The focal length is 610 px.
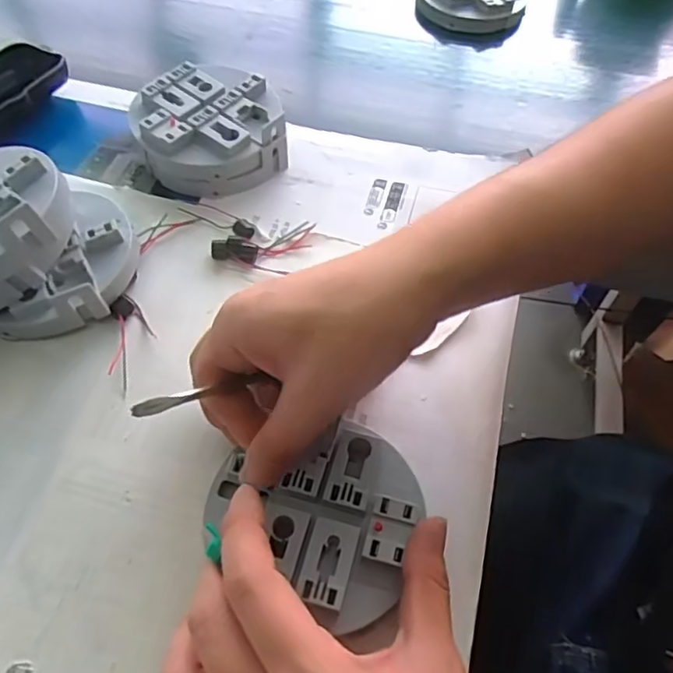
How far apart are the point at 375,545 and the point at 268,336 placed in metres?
0.11

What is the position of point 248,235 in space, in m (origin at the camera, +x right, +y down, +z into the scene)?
(-0.057, -0.065, 0.393)

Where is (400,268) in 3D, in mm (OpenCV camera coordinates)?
(26, -28, 248)

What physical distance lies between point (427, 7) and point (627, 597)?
0.52m

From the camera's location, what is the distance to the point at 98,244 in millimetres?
360

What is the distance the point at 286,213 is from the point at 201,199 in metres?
0.06

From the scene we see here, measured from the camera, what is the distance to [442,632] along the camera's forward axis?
0.787 ft

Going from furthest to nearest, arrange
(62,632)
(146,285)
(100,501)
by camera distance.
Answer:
(146,285), (100,501), (62,632)

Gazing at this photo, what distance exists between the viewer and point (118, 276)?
36.3 cm

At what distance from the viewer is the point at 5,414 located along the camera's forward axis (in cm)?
32.7

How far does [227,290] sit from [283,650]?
22.3 cm

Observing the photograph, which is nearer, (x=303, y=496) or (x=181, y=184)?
(x=303, y=496)

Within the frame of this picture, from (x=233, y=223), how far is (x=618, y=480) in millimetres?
323

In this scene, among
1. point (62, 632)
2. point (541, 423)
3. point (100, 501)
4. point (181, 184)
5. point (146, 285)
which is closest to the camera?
point (62, 632)

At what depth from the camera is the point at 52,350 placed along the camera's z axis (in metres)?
0.34

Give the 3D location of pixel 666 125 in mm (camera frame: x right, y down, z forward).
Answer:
(154, -99, 283)

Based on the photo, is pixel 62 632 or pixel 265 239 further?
pixel 265 239

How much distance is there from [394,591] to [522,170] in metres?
0.20

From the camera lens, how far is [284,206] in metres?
0.42

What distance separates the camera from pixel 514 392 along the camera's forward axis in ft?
4.05

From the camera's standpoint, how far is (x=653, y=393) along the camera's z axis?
1.02 metres

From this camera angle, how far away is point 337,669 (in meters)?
0.20

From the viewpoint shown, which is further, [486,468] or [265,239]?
[265,239]
